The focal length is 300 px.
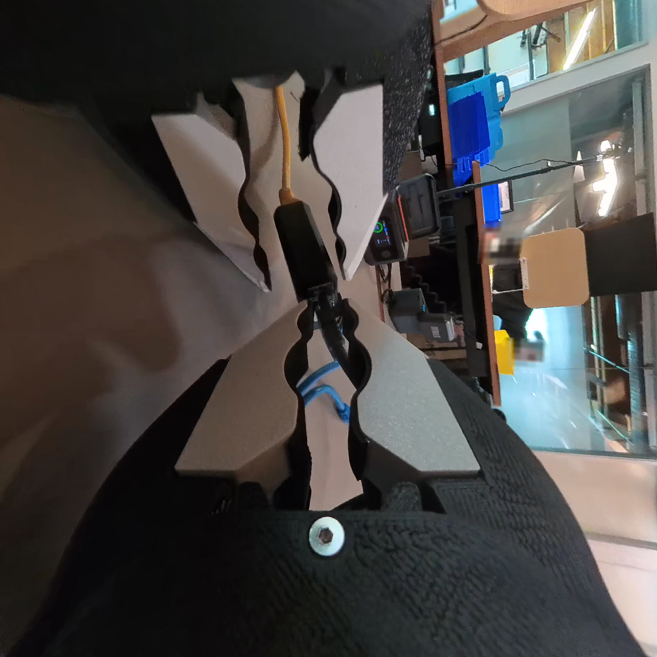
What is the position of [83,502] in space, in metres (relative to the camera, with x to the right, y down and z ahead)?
(-0.076, 0.054, 0.094)

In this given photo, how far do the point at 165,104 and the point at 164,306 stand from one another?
0.229ft

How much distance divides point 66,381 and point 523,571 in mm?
121

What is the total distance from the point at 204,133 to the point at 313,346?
16.3 centimetres

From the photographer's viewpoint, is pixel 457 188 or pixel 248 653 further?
pixel 457 188

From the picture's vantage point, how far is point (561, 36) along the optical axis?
3.056 metres

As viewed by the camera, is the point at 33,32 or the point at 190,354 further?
the point at 190,354

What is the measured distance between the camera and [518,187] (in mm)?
3251

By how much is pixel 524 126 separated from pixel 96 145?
4.249 meters

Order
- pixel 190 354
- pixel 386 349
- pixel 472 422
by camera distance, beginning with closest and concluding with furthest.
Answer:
pixel 472 422 < pixel 386 349 < pixel 190 354

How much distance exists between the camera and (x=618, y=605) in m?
3.325

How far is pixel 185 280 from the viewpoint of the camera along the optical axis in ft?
0.440

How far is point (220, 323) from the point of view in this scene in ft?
0.497

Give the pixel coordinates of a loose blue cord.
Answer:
[320,390]

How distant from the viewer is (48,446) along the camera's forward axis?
3.43 inches

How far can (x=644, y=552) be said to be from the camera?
3.137 metres

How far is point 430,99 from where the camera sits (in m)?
1.548

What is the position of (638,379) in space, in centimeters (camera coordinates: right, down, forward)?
(316.6, 51.9, 306.4)

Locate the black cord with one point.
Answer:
(333, 341)
